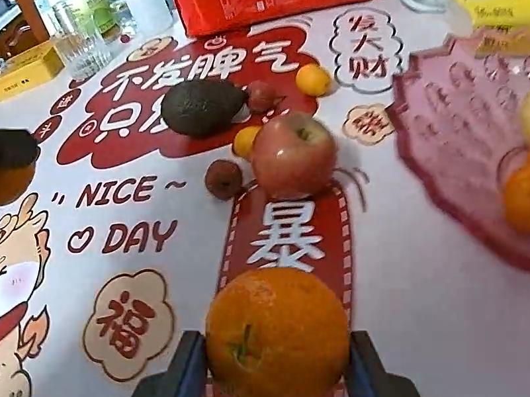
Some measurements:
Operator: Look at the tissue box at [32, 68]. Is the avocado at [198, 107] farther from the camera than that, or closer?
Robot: closer
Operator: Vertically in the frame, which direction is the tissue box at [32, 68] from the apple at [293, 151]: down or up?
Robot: up
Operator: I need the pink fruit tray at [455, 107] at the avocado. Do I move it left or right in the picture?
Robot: left
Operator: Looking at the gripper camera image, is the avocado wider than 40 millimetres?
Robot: yes
